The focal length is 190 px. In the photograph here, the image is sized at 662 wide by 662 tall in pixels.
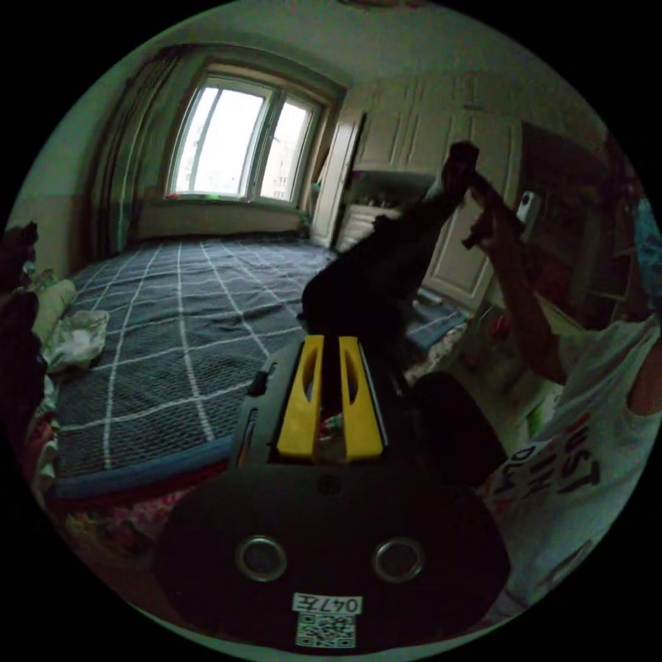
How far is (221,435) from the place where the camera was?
0.275m

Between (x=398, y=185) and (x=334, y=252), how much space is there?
1057 millimetres

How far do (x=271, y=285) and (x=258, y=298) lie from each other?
211mm

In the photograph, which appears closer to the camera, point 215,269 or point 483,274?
point 215,269

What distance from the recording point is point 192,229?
60.53 inches

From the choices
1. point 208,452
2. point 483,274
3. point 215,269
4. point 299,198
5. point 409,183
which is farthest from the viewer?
point 299,198

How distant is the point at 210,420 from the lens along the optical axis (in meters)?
0.290

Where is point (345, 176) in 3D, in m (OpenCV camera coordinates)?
(0.137, -1.772, 1.729)

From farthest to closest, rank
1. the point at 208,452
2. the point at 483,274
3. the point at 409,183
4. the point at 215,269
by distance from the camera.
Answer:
the point at 409,183, the point at 483,274, the point at 215,269, the point at 208,452

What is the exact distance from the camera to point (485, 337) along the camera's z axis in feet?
4.193

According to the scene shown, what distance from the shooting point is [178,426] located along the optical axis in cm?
25.1

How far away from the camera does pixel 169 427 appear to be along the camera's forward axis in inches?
9.43

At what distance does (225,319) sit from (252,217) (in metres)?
2.027

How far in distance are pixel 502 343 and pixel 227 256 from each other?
2.232 m

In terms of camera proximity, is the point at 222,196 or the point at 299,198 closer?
the point at 222,196

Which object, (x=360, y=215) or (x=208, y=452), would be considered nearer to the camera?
(x=208, y=452)

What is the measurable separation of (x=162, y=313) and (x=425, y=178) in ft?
6.999

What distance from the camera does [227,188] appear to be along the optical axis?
6.016 feet

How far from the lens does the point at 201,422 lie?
0.279m

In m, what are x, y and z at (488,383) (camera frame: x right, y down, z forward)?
(1.598, 0.486, 1.593)

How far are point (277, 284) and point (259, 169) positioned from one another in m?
2.081

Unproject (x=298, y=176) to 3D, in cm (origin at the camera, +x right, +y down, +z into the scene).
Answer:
(-49.3, -228.2, 218.7)

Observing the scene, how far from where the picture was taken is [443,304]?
1413mm
